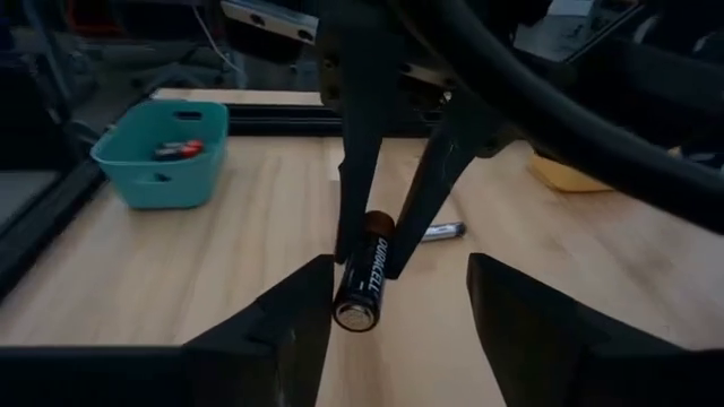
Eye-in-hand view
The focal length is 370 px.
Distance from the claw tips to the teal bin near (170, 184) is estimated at 31.5 centimeters.
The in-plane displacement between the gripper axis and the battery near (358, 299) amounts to 1.2 centimeters to the left and 0.3 centimeters down.
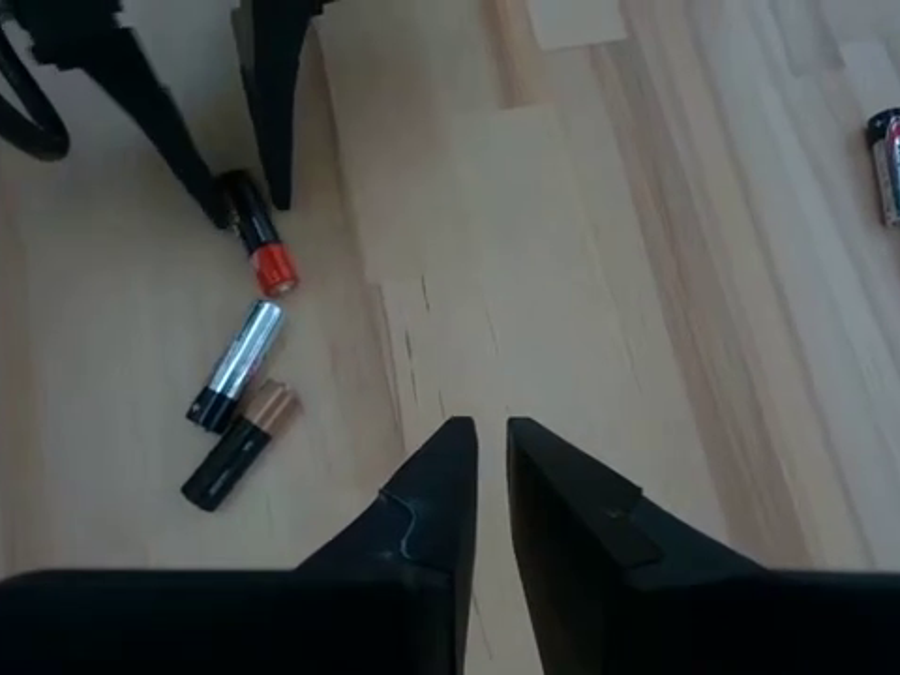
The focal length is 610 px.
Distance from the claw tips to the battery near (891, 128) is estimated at 25.8 centimeters.
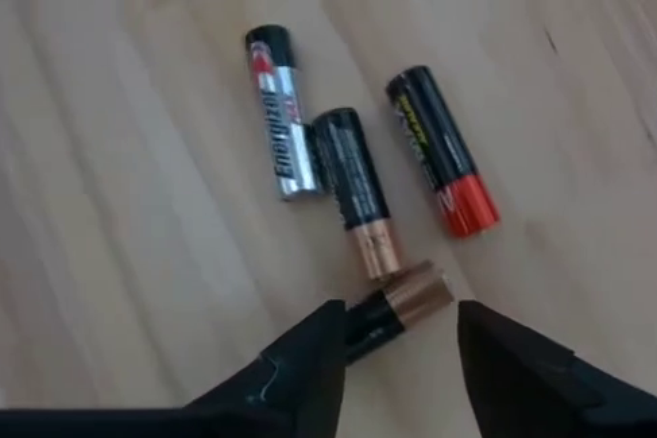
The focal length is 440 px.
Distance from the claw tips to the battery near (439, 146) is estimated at 4.8 centimeters.
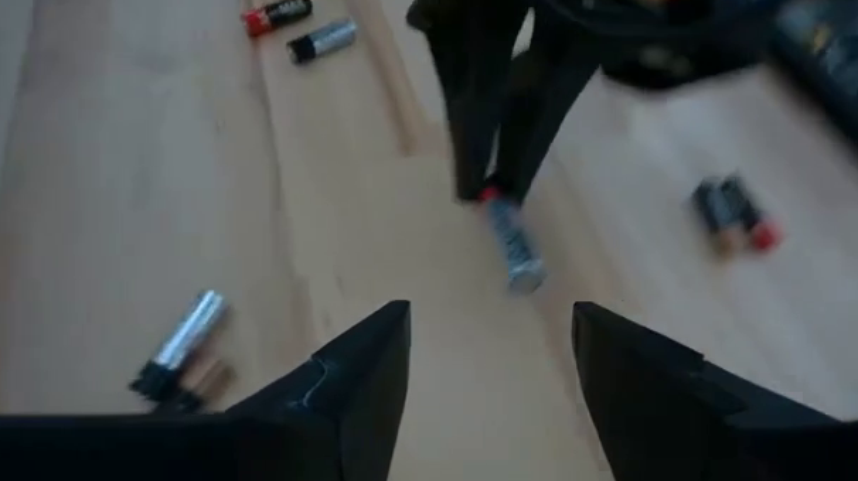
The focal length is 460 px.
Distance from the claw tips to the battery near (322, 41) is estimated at 26.4 centimeters.
